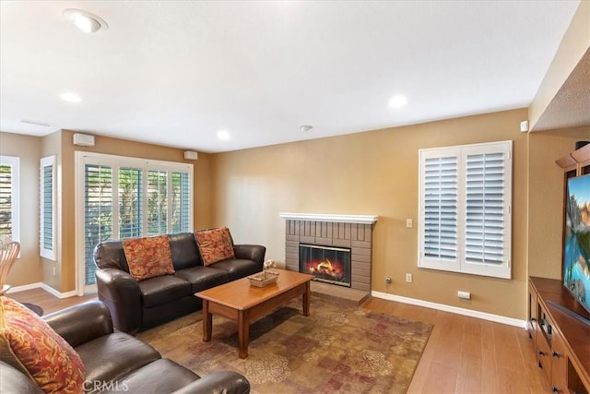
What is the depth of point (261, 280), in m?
3.14
